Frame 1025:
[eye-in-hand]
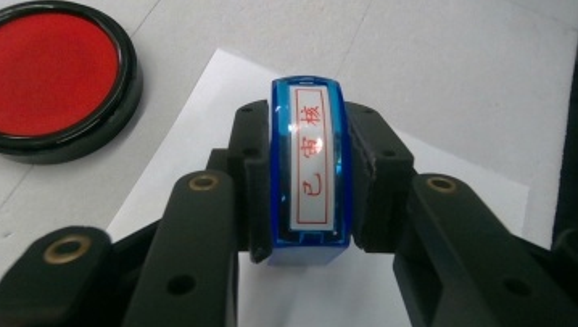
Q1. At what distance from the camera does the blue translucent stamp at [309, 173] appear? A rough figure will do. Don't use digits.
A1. three inches

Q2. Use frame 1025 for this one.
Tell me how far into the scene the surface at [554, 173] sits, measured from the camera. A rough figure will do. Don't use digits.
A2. six inches

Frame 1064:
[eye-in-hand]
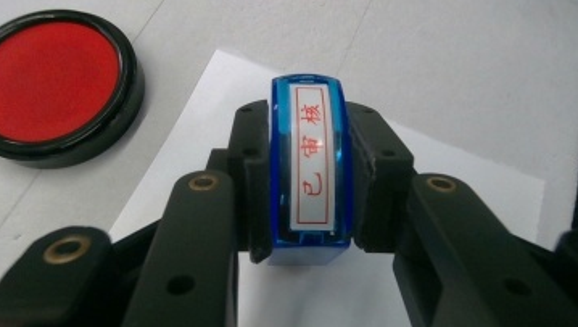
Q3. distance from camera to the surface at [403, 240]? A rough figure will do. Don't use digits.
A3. three inches

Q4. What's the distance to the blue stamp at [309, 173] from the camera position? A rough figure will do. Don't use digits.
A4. three inches

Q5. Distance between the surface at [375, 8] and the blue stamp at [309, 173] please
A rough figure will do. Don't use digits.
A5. five inches

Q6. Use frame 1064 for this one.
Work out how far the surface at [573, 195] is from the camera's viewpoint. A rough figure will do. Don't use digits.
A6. six inches

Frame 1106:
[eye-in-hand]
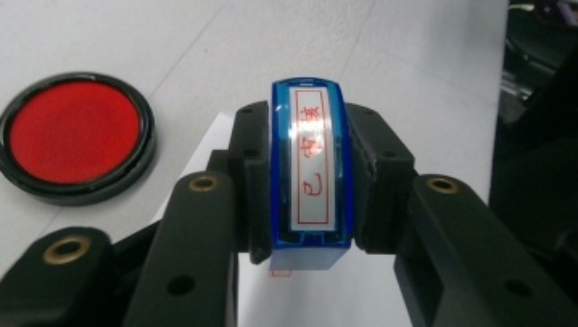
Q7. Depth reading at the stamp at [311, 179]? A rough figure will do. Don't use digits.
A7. three inches

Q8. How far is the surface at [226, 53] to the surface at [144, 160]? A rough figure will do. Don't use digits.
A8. four inches

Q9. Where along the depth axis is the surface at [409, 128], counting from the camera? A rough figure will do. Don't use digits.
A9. nine inches

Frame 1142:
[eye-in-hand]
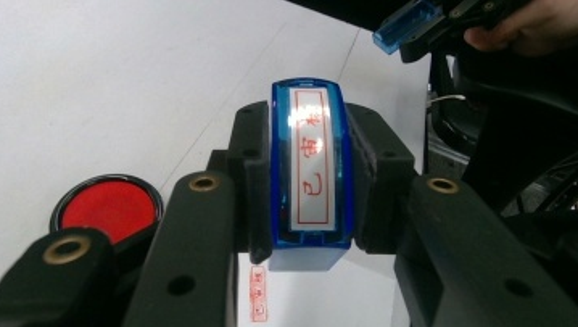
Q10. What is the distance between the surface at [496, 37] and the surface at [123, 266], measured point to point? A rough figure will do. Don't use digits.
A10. fourteen inches

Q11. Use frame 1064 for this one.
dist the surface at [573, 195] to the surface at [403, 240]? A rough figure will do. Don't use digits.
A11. four inches

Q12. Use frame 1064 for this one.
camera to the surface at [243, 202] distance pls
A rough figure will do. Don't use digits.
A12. three inches

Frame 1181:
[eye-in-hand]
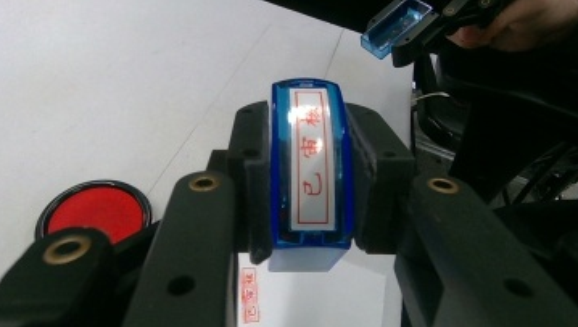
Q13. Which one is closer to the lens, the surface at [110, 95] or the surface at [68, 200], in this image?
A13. the surface at [68, 200]

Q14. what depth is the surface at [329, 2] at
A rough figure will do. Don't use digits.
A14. twenty-three inches

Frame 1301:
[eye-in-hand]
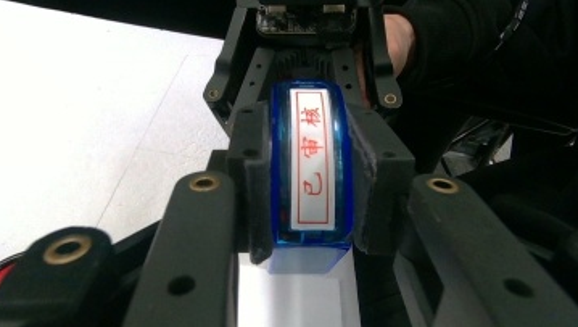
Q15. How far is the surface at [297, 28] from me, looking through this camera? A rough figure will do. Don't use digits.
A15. seven inches

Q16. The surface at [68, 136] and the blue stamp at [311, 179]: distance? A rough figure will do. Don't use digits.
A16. twelve inches

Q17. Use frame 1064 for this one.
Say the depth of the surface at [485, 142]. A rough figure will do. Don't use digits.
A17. six inches

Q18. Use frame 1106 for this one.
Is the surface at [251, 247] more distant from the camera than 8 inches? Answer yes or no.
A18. no

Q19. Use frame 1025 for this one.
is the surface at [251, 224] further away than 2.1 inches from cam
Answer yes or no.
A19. yes

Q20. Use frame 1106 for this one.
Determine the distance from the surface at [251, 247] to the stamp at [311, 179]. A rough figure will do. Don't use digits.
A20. one inch

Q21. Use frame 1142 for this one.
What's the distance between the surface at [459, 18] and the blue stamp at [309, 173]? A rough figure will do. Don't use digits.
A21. ten inches

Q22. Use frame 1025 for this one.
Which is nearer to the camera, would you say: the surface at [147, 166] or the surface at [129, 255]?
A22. the surface at [129, 255]

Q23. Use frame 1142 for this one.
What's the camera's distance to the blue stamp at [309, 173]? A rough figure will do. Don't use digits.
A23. three inches

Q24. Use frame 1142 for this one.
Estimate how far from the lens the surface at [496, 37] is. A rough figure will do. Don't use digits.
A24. twelve inches

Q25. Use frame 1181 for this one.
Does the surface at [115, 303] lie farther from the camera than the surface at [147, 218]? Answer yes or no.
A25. no

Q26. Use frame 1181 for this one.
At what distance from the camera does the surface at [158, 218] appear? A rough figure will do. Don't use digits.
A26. ten inches

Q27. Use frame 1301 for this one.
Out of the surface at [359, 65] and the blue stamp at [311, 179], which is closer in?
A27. the blue stamp at [311, 179]

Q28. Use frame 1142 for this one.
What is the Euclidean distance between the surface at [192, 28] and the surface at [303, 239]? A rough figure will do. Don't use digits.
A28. fifteen inches

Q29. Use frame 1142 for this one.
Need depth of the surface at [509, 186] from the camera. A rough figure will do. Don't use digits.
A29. sixteen inches

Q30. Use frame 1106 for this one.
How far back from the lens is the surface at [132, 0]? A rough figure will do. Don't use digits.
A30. nine inches

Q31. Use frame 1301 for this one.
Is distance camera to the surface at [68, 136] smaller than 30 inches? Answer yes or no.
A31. yes

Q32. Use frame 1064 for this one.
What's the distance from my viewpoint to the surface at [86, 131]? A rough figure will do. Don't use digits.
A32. five inches

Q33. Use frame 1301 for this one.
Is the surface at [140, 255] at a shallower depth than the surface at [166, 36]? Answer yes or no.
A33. yes

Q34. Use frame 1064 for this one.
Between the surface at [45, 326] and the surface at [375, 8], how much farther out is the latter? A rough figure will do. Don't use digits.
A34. five inches

